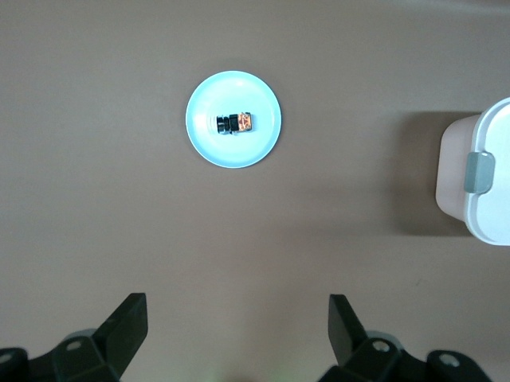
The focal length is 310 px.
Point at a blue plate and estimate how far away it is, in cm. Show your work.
Position in the image: (227, 93)
Opposite edges: (233, 71), (233, 167)
Apparent size = 167 − 71 = 96 px
Physical size ≈ 18.5 cm
Depth = focal length × physical size ÷ apparent size = 310 × 18.5 ÷ 96 = 59.7 cm
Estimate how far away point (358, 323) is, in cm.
12.2
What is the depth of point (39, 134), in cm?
62.6
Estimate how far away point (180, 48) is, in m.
0.601
